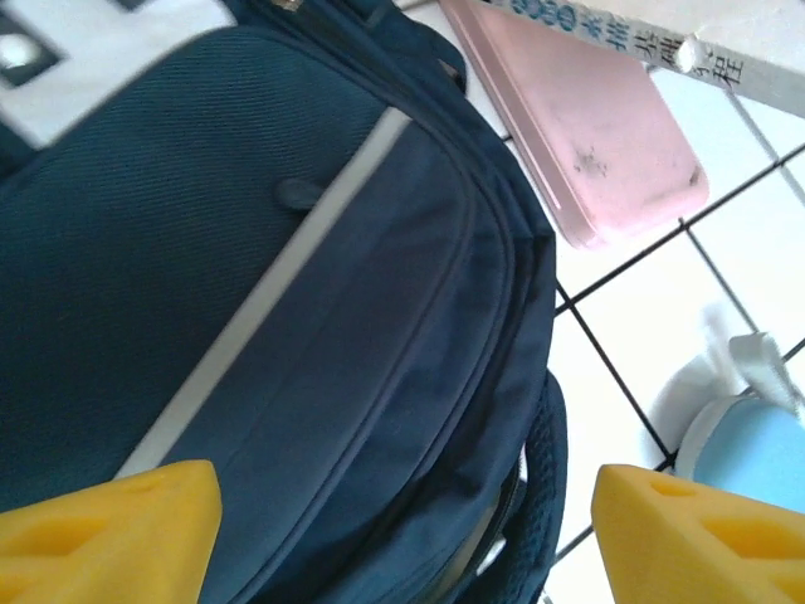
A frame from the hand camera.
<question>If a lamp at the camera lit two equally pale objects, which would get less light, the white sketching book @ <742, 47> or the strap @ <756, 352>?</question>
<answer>The strap</answer>
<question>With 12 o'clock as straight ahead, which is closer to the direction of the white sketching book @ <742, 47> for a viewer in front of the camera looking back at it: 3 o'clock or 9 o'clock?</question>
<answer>9 o'clock</answer>
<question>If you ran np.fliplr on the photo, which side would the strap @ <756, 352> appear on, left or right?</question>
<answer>Left</answer>
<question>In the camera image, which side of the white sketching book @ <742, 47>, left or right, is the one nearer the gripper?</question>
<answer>Left</answer>
